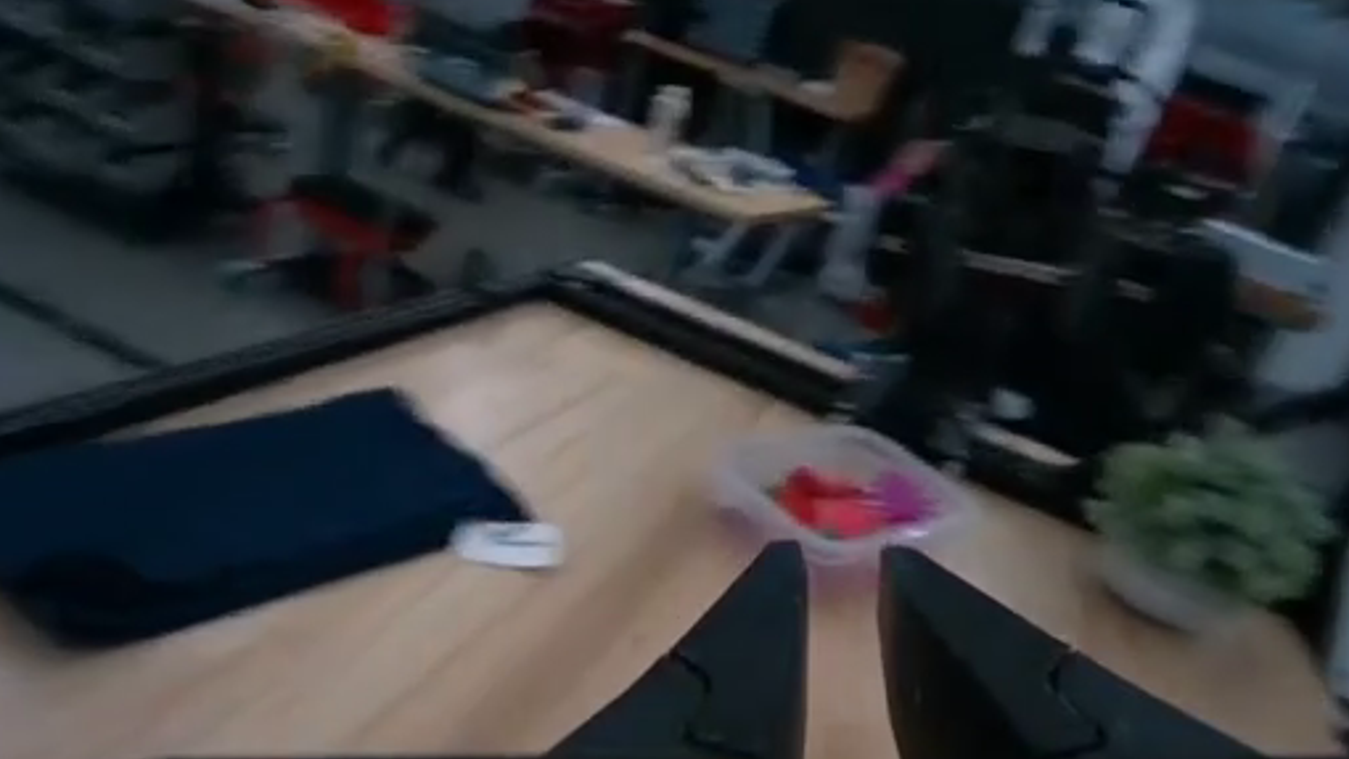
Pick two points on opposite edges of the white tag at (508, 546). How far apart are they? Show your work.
Real size ~ 5.8 cm
Edges: (450, 544), (561, 548)
Size in the image = sqrt((561 - 450)**2 + (548 - 544)**2) = 111 px
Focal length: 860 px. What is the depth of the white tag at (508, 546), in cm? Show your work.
Distance = focal length * real size / size in the image = 860 * 5.8 / 111 = 44.9 cm
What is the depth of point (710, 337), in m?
0.863
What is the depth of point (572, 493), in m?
0.534
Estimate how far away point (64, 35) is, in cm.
253.2
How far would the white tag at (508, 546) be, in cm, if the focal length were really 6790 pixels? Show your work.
Distance = focal length * real size / size in the image = 6790 * 5.8 / 111 = 354.8 cm
